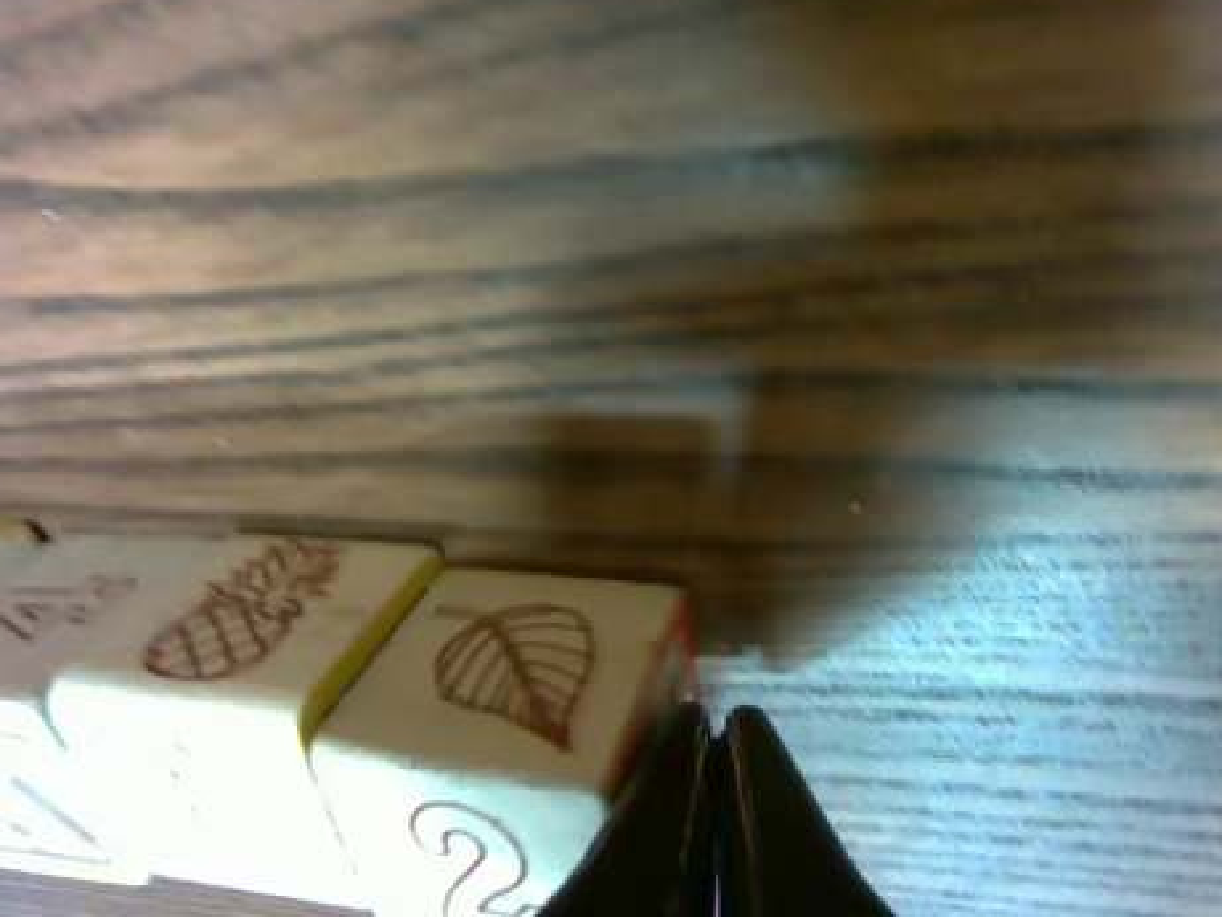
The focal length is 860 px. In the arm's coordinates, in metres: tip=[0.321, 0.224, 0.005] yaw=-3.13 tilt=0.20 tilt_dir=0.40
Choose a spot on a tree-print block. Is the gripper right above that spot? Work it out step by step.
Tree-print block: at (512, 669)
Spot straight below the gripper: (731, 672)
Error right in the picture: about -0.020 m
Error up in the picture: about 0.013 m
Picture right, in the arm's axes = (cos(yaw), sin(yaw)) = (cos(-3.13), sin(-3.13)) = (-1.000, -0.012)
Picture up, in the arm's axes = (-sin(yaw), cos(yaw)) = (0.012, -1.000)
Move = error right * picture right + error up * picture up = -0.020 * (-1.000, -0.012) + 0.013 * (0.012, -1.000) = (0.020, -0.013) m
New position = tip + move = (0.321, 0.224) + (0.020, -0.013) = (0.341, 0.211) m
Length of the move = sqrt(0.020^2 + (-0.013)^2) = 0.024 m
Lined up (within 0.02 m)? 0.024 >= 0.02, so no
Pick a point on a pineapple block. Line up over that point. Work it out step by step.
Pineapple block: at (186, 706)
Spot straight below the gripper: (731, 672)
Error right in the picture: about -0.050 m
Error up in the picture: about 0.013 m, ignoring height (the point only appears below the landing spot because of the viewpoint)
Picture right, in the arm's axes = (cos(yaw), sin(yaw)) = (cos(-3.13), sin(-3.13)) = (-1.000, -0.012)
Picture up, in the arm's axes = (-sin(yaw), cos(yaw)) = (0.012, -1.000)
Move = error right * picture right + error up * picture up = -0.050 * (-1.000, -0.012) + 0.013 * (0.012, -1.000) = (0.050, -0.012) m
New position = tip + move = (0.321, 0.224) + (0.050, -0.012) = (0.371, 0.212) m
Length of the move = sqrt(0.050^2 + (-0.012)^2) = 0.051 m
Already lined up (within 0.02 m)? 0.051 >= 0.02, so no
